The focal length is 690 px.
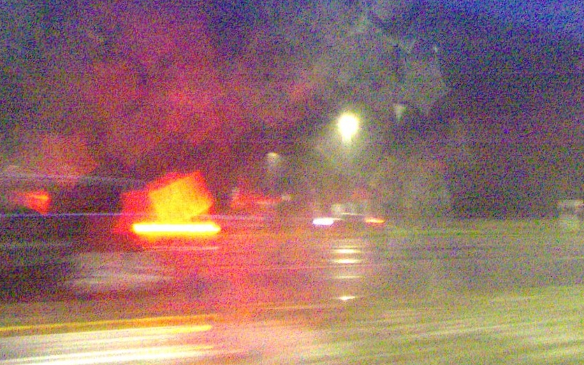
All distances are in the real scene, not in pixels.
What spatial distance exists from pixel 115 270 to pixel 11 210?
1315 mm

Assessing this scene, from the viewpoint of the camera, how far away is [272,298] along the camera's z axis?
7564mm

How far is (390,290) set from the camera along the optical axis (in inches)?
316

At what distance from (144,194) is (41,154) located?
1272mm

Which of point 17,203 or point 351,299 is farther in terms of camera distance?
point 17,203

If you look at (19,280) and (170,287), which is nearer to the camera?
(19,280)

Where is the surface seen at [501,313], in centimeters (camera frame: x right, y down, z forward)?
(220, 132, 704)

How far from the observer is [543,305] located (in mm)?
7382

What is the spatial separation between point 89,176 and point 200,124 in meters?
1.47

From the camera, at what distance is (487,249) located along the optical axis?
48.1 feet

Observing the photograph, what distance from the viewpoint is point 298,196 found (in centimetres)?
6954

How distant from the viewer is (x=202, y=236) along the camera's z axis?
29.2 ft

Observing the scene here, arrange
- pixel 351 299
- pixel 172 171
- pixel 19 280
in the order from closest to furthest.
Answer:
1. pixel 351 299
2. pixel 19 280
3. pixel 172 171

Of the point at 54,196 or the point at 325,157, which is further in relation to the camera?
the point at 325,157

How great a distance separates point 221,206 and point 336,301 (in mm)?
2236

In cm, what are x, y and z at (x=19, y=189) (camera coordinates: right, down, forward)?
(-319, 7, 843)

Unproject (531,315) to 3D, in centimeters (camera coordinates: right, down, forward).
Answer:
(249, 133, 696)

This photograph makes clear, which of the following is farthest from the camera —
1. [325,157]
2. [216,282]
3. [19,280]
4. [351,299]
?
[325,157]

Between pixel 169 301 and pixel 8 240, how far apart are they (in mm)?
1906

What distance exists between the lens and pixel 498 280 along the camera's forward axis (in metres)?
8.71

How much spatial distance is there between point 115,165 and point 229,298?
213 centimetres

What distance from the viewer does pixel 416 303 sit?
7567mm

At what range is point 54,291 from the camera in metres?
8.55
